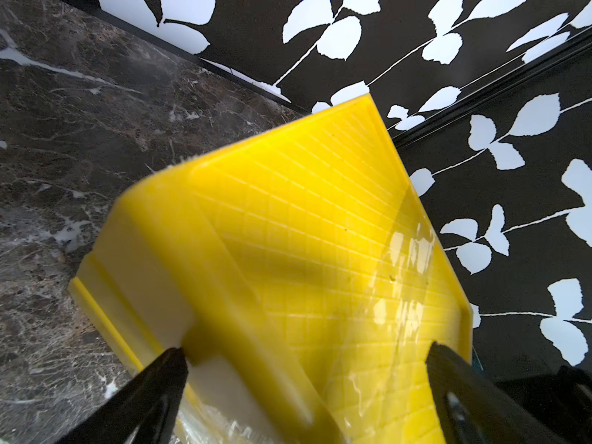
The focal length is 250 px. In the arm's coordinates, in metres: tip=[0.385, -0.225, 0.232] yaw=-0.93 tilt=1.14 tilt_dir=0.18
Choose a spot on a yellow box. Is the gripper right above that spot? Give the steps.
Yellow box: pixel (313, 343)
Where the gripper would land: (144, 356)
Gap right in the picture ≈ 0.031 m
Gap up in the picture ≈ 0.006 m
Picture right, in the arm's axes = (cos(yaw), sin(yaw)) = (cos(-0.93), sin(-0.93)) = (0.598, -0.802)
Picture up, in the arm's axes = (-sin(yaw), cos(yaw)) = (0.802, 0.598)
Move = gap right · picture right + gap up · picture up = 0.031 · (0.598, -0.802) + 0.006 · (0.802, 0.598) = (0.023, -0.021) m
Target = tip + move = (0.385, -0.225) + (0.023, -0.021) = (0.408, -0.246) m
Length of the move = √(0.023² + (-0.021)²) = 0.031 m
Lined up (within 0.02 m)? 0.031 ≥ 0.02, so no
